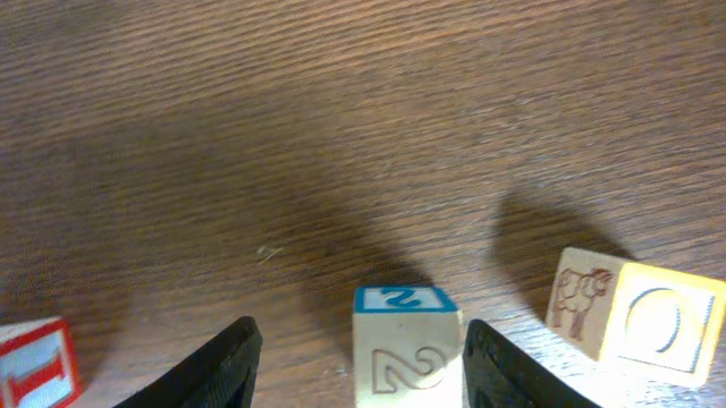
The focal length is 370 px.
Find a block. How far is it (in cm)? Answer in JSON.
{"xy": [633, 311], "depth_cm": 10.1}
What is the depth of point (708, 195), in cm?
13.2
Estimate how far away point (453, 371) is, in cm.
10.1
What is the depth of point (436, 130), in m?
0.132
